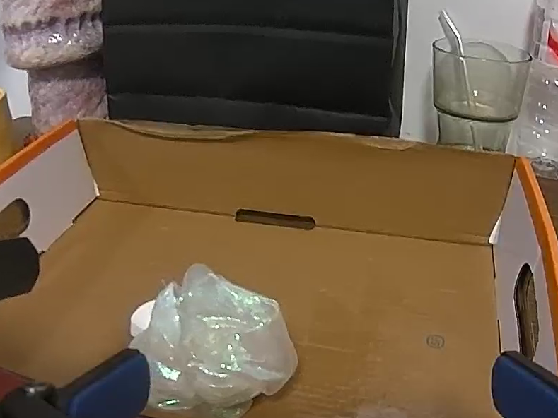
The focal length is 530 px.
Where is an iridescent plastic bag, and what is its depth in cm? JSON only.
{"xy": [216, 344], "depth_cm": 21.2}
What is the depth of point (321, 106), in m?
0.40
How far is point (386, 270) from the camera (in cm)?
33.3
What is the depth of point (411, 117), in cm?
50.0
